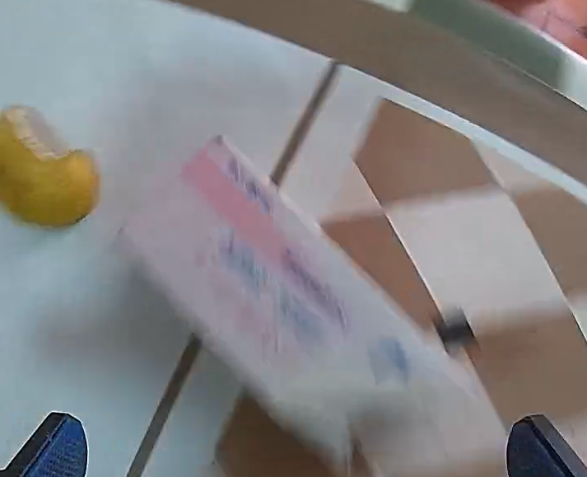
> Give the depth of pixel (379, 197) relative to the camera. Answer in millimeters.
Around 187 mm.
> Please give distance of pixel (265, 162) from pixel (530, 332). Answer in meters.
Approximately 0.119 m.
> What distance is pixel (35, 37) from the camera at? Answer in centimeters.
The camera is 20.4 cm from pixel (35, 37).
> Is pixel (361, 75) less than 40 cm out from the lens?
yes
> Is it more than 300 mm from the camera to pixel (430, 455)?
no
